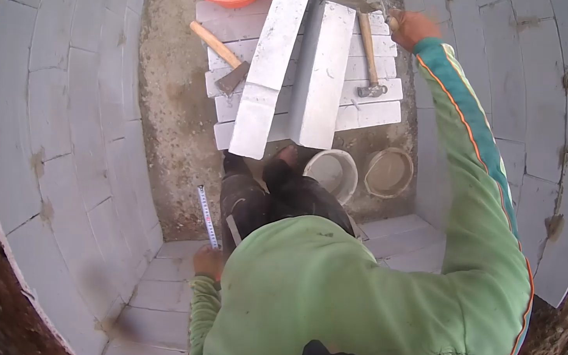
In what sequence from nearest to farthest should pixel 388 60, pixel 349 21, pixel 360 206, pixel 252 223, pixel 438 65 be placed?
pixel 438 65 → pixel 349 21 → pixel 252 223 → pixel 388 60 → pixel 360 206

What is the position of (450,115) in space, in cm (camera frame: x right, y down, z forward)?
(27.1, -9.6, 31.4)

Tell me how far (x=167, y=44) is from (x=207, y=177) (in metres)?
0.756

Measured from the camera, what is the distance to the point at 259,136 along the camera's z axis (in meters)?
0.475

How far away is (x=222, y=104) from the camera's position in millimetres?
628

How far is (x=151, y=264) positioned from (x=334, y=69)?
1215mm

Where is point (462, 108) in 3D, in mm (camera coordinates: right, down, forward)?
(283, -104, 291)

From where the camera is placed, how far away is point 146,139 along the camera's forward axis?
1.139m

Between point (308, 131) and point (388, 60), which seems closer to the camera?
point (308, 131)

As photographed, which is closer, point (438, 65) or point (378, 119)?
point (438, 65)

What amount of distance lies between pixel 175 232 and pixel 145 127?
0.618 metres

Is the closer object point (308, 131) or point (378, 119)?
point (308, 131)

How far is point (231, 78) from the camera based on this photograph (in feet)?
1.969

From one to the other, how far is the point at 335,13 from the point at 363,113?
1.140 feet

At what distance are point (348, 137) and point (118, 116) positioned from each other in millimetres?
1186

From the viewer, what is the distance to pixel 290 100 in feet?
2.100

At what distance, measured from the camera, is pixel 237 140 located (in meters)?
0.474

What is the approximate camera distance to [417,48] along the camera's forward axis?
1.122 ft

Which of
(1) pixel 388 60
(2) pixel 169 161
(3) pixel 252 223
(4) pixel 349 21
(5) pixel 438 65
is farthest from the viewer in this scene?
(2) pixel 169 161

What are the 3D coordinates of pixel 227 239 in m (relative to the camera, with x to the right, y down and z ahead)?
(-0.140, 0.154, 0.568)

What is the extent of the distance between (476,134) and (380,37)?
529mm

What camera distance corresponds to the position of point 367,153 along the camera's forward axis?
132.3 centimetres

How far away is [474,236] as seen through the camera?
0.219 meters
